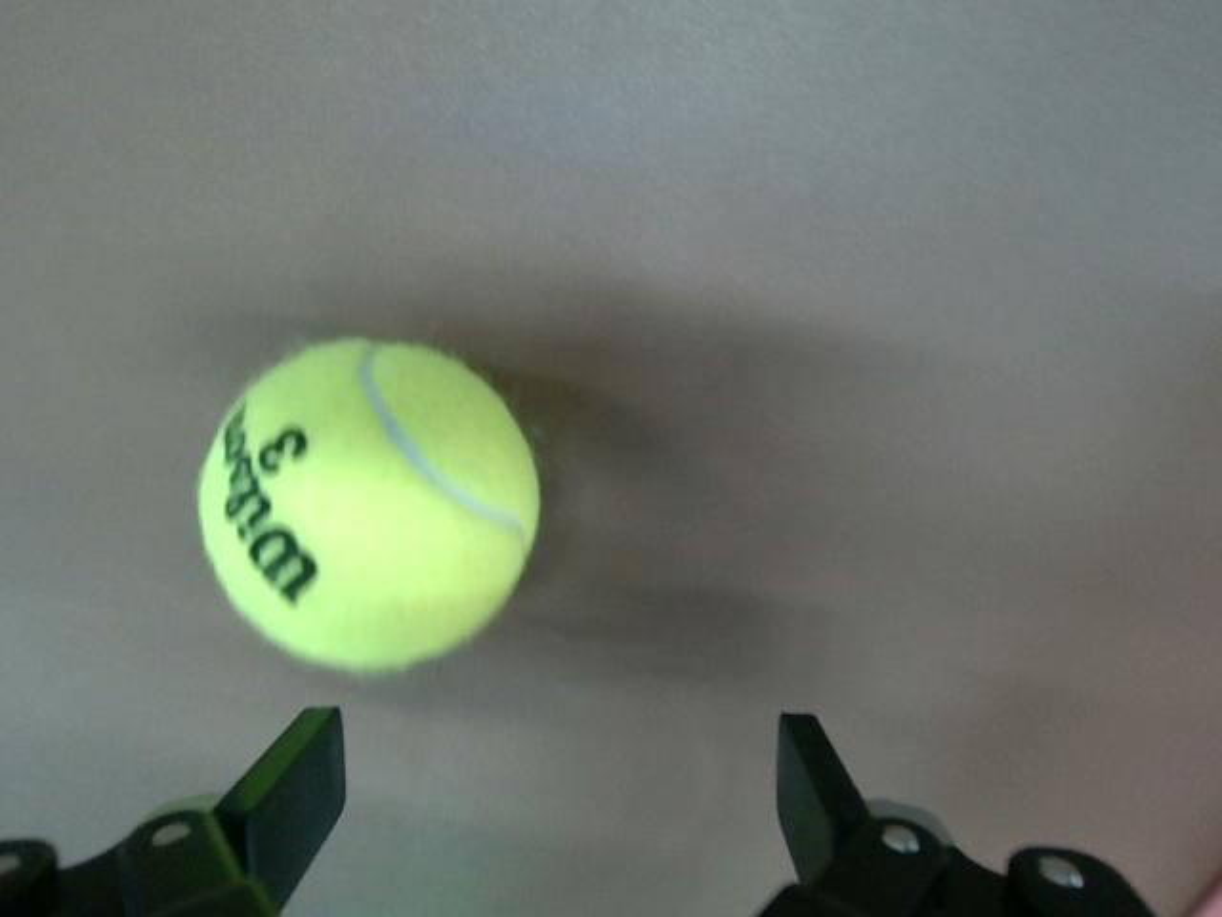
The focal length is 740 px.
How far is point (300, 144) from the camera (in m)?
0.16
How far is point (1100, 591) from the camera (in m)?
0.20
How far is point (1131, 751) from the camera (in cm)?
21.6
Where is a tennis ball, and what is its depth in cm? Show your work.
Pixel: (371, 482)
Opposite edges: (223, 589), (512, 421)
Apparent span = √((512 - 223)² + (589 - 421)²) = 334 px
True span ≈ 6.0 cm
Depth = focal length · true span / apparent span = 740 · 6.0 / 334 = 13.3 cm
